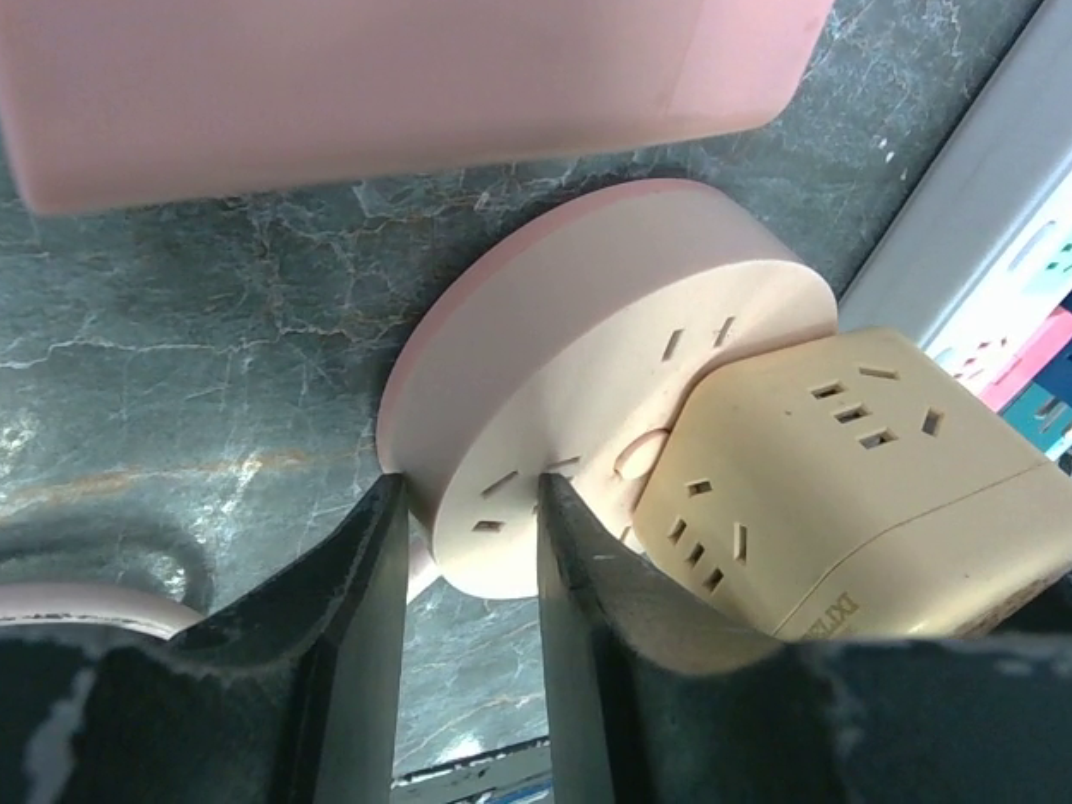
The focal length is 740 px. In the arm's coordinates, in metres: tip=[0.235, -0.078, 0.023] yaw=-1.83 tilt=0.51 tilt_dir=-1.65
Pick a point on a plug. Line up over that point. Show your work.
Plug: at (855, 511)
Where the gripper would land: (470, 487)
Gap right in the image ≈ 0.047 m
Gap up in the image ≈ 0.018 m, ignoring height (the point only appears below the landing spot because of the viewpoint)
Image right, in the arm's axes = (cos(yaw), sin(yaw)) = (cos(-1.83), sin(-1.83)) = (-0.256, -0.967)
Image up, in the arm's axes = (-sin(yaw), cos(yaw)) = (0.967, -0.256)
Move = gap right × image right + gap up × image up = 0.047 × (-0.256, -0.967) + 0.018 × (0.967, -0.256) = (0.005, -0.050) m
Target = tip + move = (0.235, -0.078) + (0.005, -0.050) = (0.240, -0.128) m
Distance to move = √(0.005² + (-0.050)²) = 0.050 m
Already lined up (within 0.02 m)? 0.050 ≥ 0.02, so no
